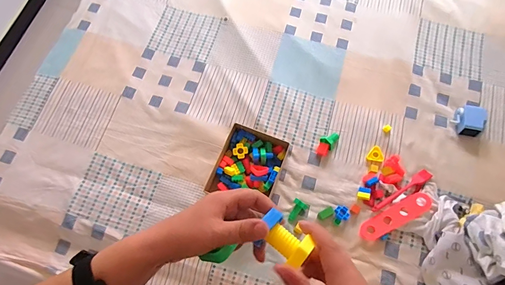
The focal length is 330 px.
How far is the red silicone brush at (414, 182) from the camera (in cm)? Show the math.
Edges: (376, 211), (428, 171)
Actual span across the view ≈ 18.2 cm
Span in pixels = √((428 - 376)² + (211 - 171)²) = 66 px
Distance from the camera = focal length × actual span / span in pixels = 330 × 18.2 / 66 = 91.0 cm
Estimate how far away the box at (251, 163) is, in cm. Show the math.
Edges: (237, 123), (210, 192)
Actual span across the view ≈ 20.7 cm
Span in pixels = √((237 - 210)² + (192 - 123)²) = 74 px
Distance from the camera = focal length × actual span / span in pixels = 330 × 20.7 / 74 = 92.3 cm
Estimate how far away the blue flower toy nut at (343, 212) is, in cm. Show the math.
Edges: (334, 214), (350, 214)
Actual span across the view ≈ 4.2 cm
Span in pixels = 350 - 334 = 16 px
Distance from the camera = focal length × actual span / span in pixels = 330 × 4.2 / 16 = 86.6 cm
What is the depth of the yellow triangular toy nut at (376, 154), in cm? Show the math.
Edges: (365, 157), (384, 157)
Actual span across the view ≈ 5.4 cm
Span in pixels = 384 - 365 = 19 px
Distance from the camera = focal length × actual span / span in pixels = 330 × 5.4 / 19 = 93.8 cm
